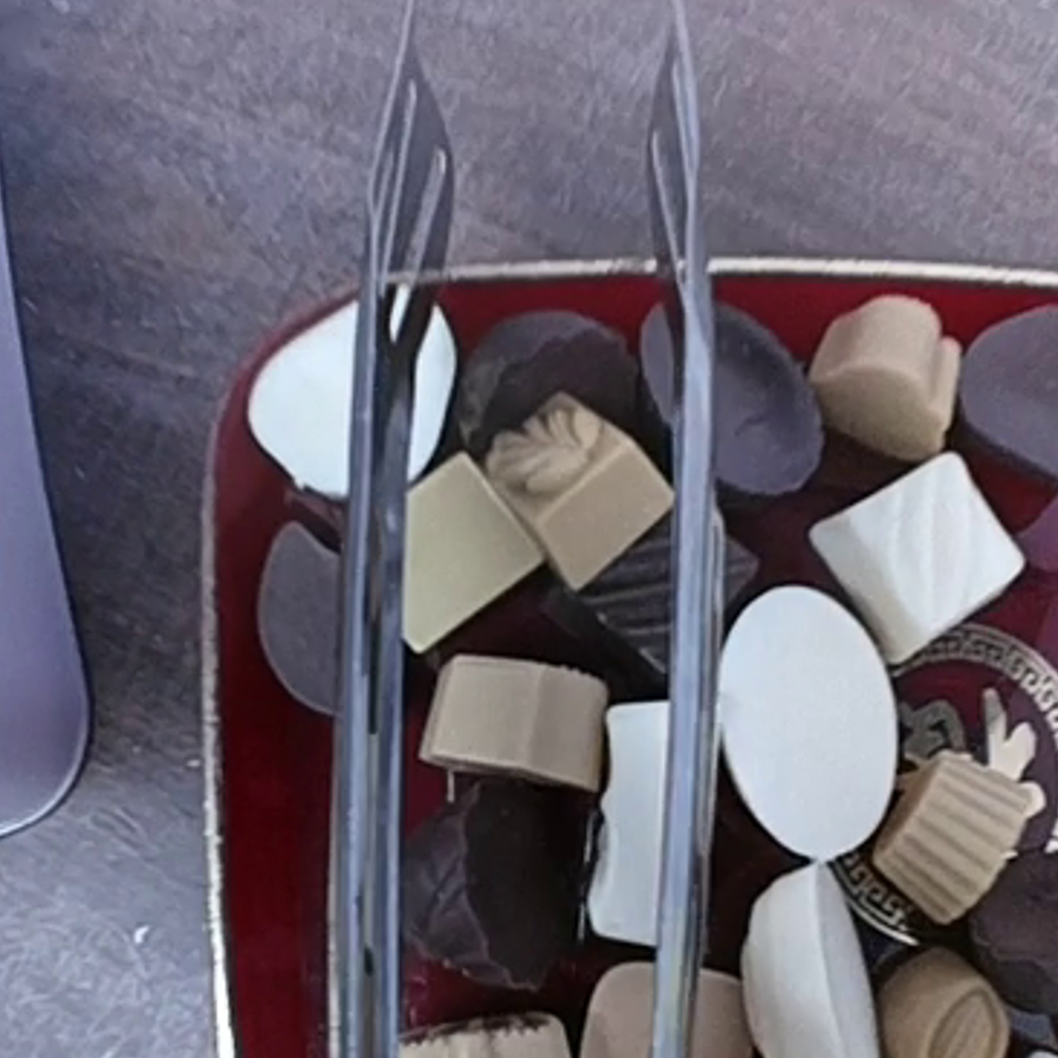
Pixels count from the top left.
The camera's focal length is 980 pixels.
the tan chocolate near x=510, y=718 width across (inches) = 0.6
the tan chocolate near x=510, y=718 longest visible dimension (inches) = 0.9
